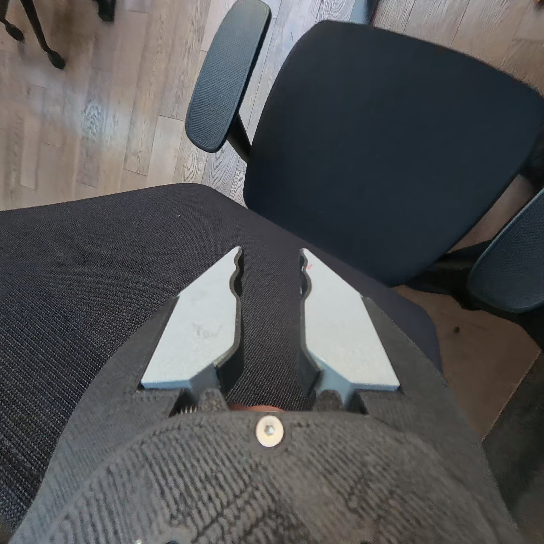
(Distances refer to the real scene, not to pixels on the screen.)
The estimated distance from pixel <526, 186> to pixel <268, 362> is 110 cm.
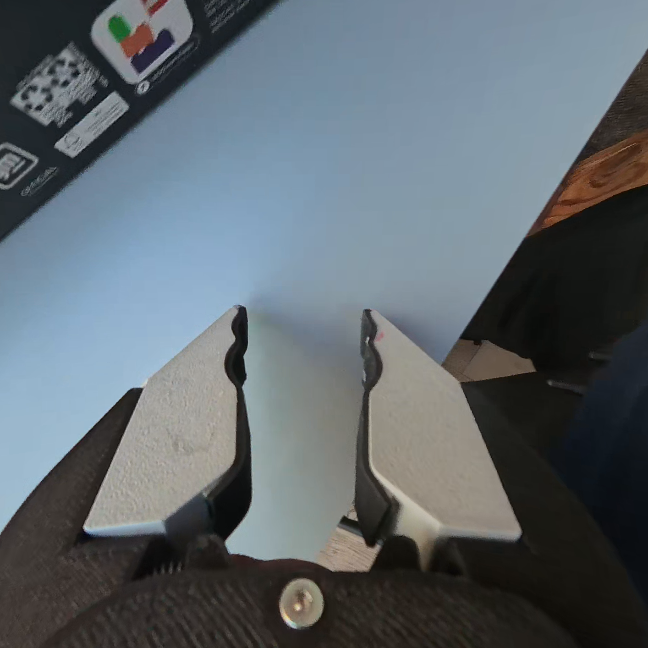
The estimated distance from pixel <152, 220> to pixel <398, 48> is 12 cm.
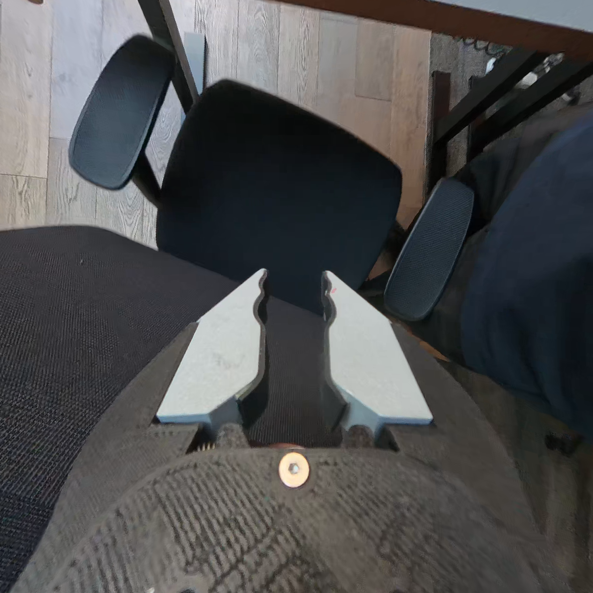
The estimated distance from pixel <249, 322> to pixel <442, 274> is 44 cm.
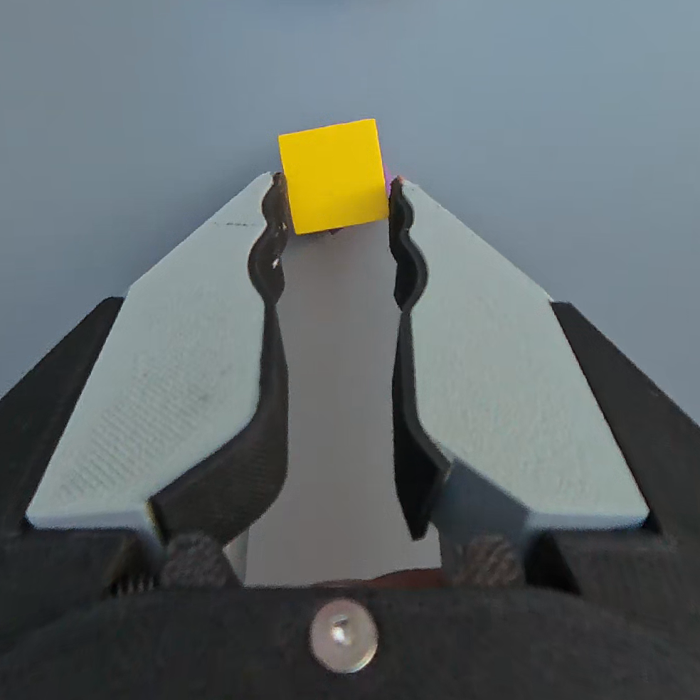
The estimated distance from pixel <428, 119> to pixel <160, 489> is 15 cm.
